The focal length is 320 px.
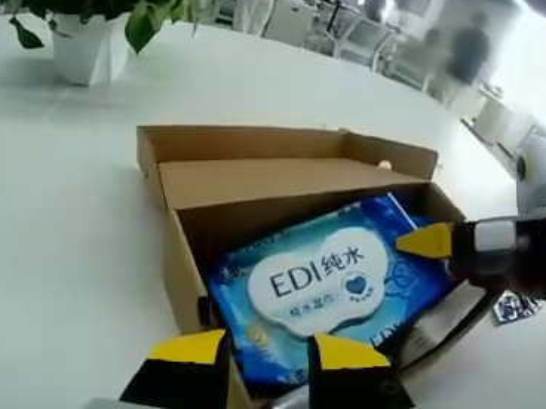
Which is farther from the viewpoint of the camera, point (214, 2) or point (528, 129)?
point (528, 129)

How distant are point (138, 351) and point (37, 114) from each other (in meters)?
0.361

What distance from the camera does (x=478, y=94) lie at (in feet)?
10.927

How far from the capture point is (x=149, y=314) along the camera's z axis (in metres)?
0.221

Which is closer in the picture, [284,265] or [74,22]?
[284,265]

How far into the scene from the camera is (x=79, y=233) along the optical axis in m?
0.248

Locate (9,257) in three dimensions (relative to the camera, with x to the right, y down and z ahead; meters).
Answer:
(-0.231, 0.050, 0.200)

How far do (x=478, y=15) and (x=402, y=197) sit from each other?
5.799m

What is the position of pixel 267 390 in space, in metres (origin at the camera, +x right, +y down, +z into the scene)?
(-0.003, 0.122, 0.178)

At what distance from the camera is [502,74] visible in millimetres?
3602

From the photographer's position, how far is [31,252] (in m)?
0.214

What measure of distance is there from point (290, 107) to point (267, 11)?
233.2cm

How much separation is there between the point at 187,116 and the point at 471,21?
5.804 meters

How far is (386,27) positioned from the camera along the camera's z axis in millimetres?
2292

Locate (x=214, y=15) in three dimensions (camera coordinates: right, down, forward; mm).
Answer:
(-562, -1810, 2569)

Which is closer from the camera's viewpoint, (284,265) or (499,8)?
(284,265)

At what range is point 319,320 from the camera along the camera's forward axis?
0.201 metres

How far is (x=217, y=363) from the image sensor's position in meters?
0.087

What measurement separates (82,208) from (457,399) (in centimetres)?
42.4

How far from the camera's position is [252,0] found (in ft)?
7.317

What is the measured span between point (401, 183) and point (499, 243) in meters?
0.140

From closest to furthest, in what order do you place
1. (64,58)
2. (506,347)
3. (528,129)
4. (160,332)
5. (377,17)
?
(160,332) < (506,347) < (64,58) < (377,17) < (528,129)

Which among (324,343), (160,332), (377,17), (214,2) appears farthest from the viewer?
(214,2)
